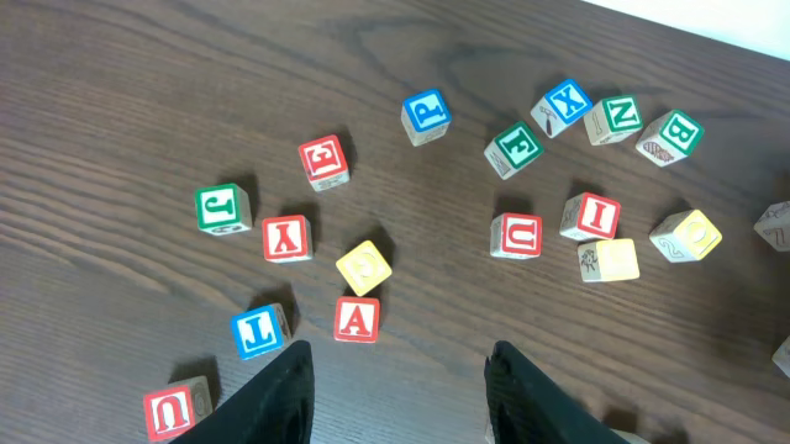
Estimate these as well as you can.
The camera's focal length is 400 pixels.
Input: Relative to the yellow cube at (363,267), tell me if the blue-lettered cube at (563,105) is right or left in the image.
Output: right
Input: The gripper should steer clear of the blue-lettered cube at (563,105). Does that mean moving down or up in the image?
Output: down
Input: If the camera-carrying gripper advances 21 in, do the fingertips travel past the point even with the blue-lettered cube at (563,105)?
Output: yes
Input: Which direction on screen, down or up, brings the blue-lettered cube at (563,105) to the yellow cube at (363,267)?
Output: down
